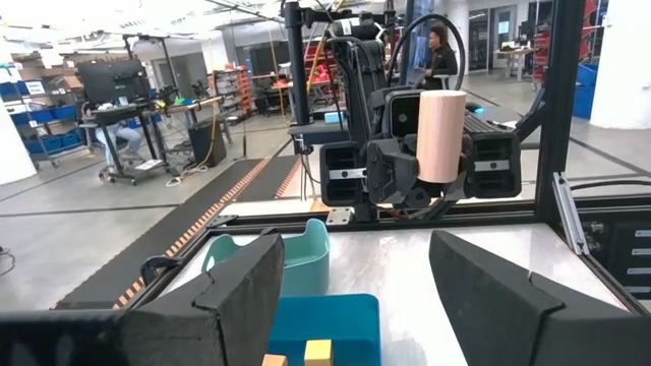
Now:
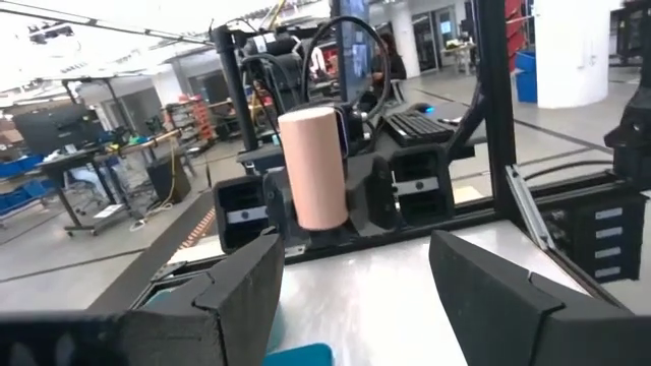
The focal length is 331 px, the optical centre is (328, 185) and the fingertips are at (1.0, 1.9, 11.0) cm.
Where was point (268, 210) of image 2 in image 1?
[367, 172]
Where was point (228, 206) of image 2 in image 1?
[329, 165]
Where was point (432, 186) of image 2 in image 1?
[504, 167]
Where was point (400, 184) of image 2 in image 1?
[477, 162]
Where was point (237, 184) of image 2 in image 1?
[338, 148]
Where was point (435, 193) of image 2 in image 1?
[506, 173]
